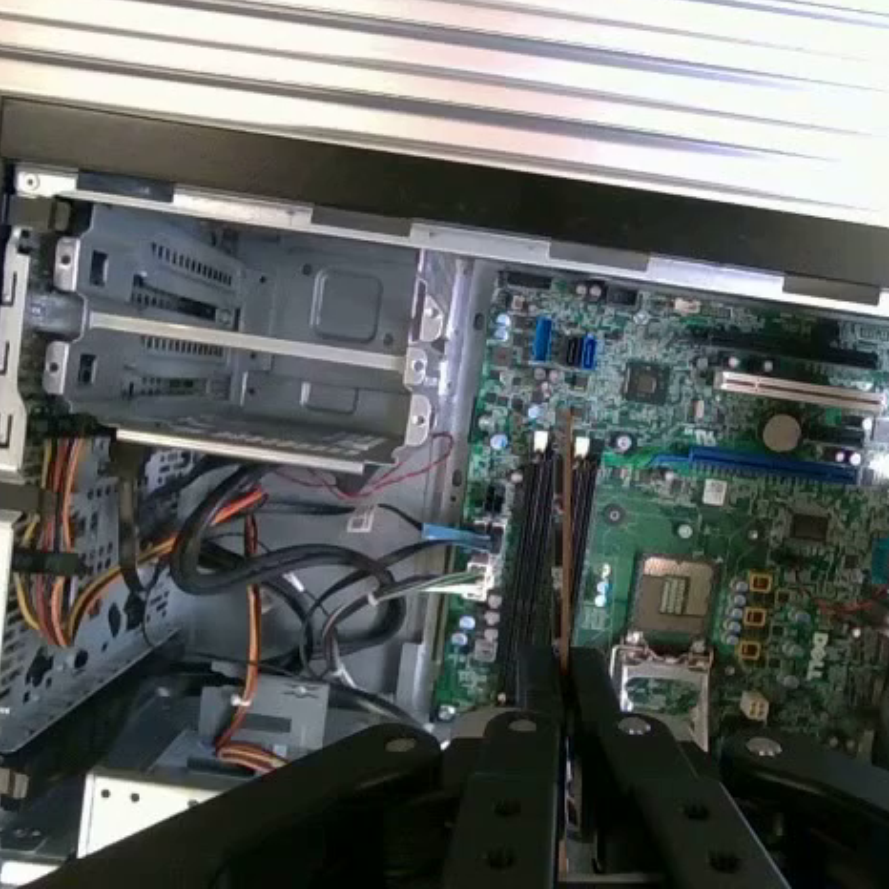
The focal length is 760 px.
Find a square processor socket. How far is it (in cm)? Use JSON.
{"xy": [672, 601], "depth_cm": 40.2}
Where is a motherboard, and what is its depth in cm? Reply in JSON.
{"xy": [748, 432], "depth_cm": 39.7}
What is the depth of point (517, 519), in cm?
39.5
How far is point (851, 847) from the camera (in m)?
0.10
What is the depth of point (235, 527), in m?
0.40
